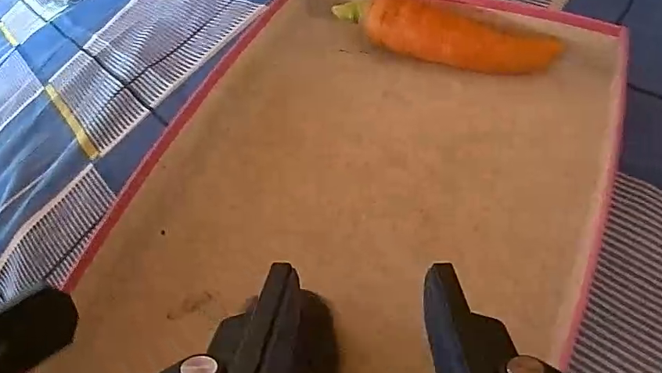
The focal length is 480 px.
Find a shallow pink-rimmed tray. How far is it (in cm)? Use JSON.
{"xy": [351, 161], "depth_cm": 22.2}
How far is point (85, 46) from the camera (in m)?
0.381
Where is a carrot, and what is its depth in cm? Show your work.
Pixel: (411, 27)
Edge pixels: (438, 63), (452, 11)
Apparent span = √((452 - 438)² + (63 - 11)²) = 54 px
Physical span ≈ 2.7 cm
Depth = focal length × physical span / apparent span = 480 × 2.7 / 54 = 24.0 cm
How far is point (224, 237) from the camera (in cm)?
21.1
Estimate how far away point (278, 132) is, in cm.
24.2
